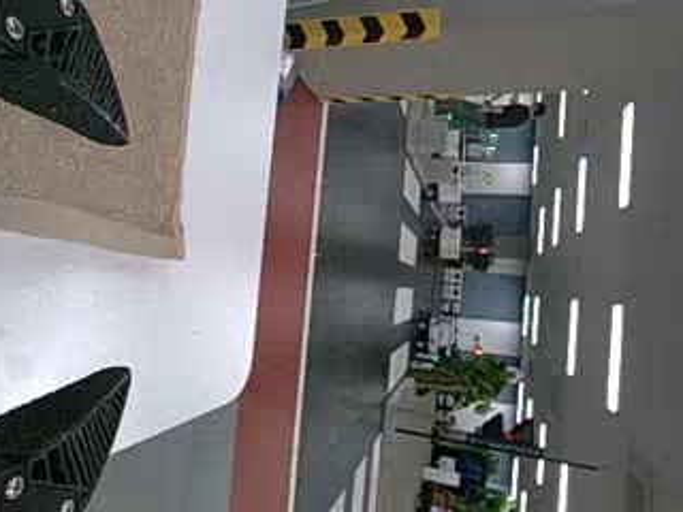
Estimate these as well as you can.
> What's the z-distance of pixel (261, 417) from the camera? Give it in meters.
~2.61 meters
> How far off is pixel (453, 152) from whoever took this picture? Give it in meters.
~8.51 meters
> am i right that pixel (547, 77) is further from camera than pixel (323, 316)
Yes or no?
no
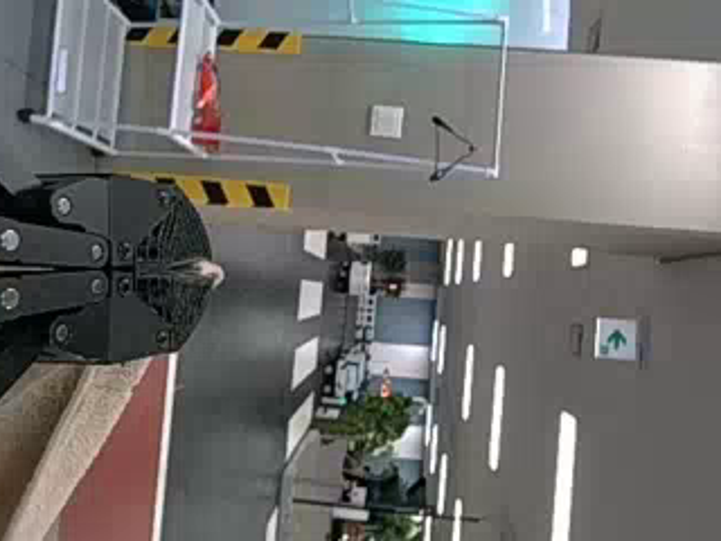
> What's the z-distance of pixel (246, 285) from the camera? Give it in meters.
~4.25 meters
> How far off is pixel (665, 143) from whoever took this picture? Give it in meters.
~1.82 meters
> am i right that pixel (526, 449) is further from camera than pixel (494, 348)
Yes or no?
no
